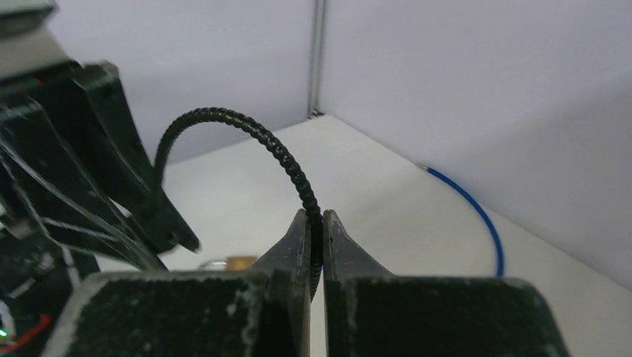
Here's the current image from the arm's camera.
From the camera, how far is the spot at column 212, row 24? about 72.2 centimeters
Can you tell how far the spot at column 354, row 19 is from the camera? about 82.0 centimeters
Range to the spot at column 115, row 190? about 20.4 centimeters
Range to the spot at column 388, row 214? about 67.1 centimeters
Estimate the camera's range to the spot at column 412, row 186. about 75.6 centimeters
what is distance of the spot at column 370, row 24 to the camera about 79.3 centimeters
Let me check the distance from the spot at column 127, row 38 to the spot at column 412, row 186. about 68.0 centimeters
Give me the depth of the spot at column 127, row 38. about 62.7 centimeters
